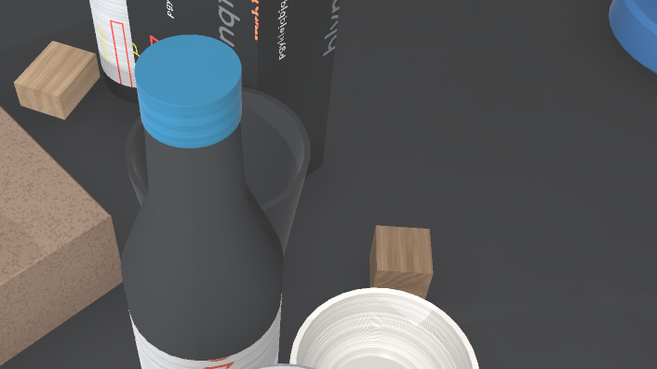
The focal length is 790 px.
Input: Who's closer to the camera, the block located at column 57, row 80 or the cube located at column 401, row 259?
Output: cube
Input: Who's closer to the camera, the bottle located at column 197, row 231 or pixel column 38, row 20?
Output: bottle located at column 197, row 231
Input: Who's closer to the camera, pixel column 260, row 357 or pixel column 428, row 204?
Output: pixel column 260, row 357
Input: Who's closer to the camera, pixel column 372, row 180 or pixel column 231, row 198?
Output: pixel column 231, row 198
